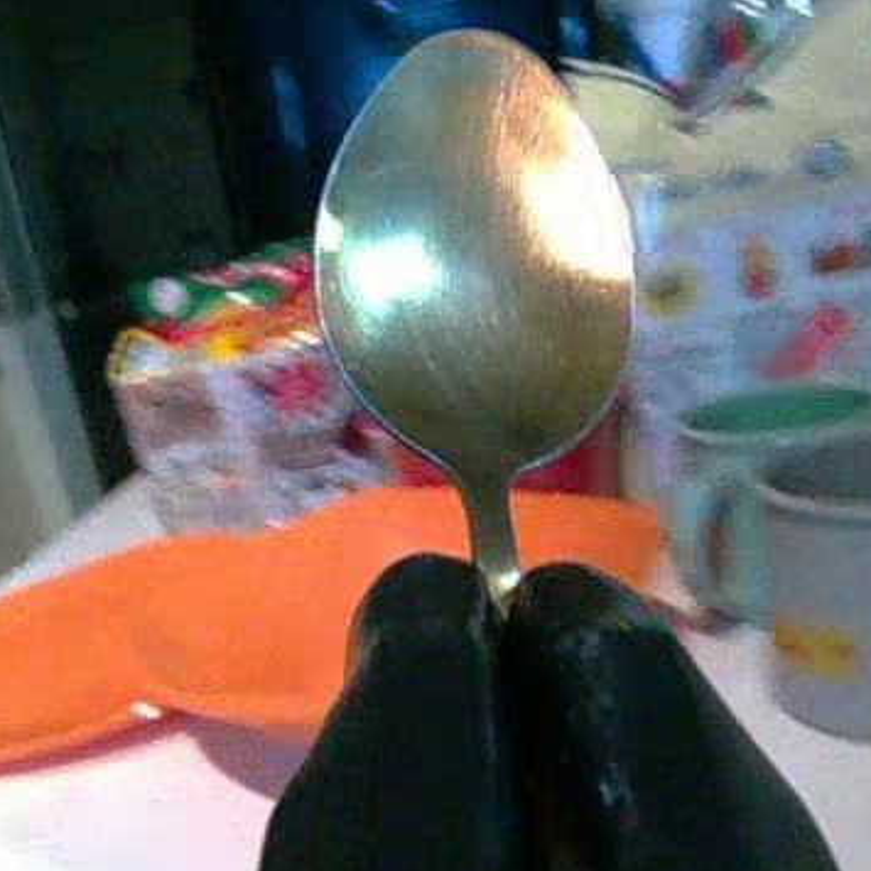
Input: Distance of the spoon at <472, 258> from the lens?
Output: 12.2 cm
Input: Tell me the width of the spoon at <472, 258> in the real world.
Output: 4.2 cm
